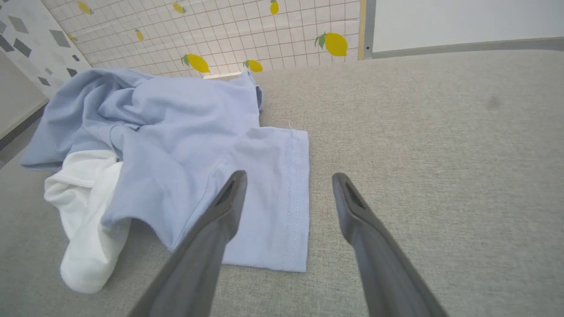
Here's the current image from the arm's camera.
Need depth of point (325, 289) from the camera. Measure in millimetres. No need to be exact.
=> 151 mm
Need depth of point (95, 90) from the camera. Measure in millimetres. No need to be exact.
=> 277 mm
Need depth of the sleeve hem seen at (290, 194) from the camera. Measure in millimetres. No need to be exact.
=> 196 mm
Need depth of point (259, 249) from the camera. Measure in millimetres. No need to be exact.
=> 175 mm
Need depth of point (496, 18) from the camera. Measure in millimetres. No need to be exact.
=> 785 mm
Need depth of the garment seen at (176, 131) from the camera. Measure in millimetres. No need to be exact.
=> 247 mm
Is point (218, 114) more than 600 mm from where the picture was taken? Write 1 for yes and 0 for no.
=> 0
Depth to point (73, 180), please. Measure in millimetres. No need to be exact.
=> 242 mm
